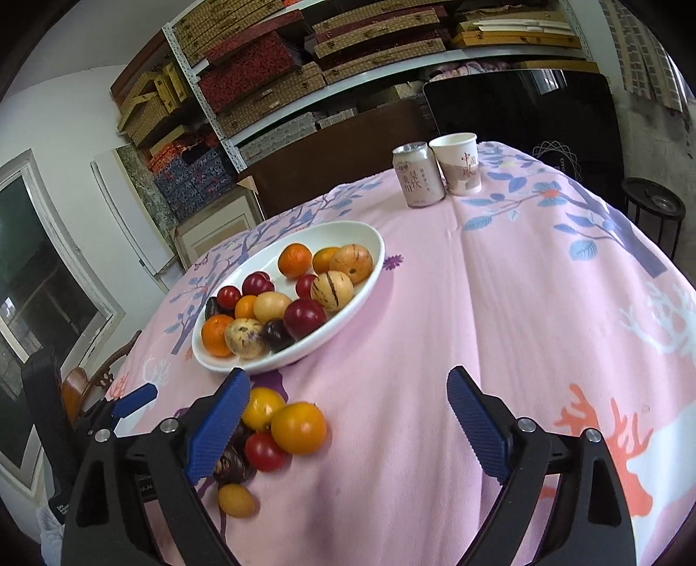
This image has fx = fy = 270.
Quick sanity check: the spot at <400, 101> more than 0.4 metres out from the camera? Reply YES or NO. YES
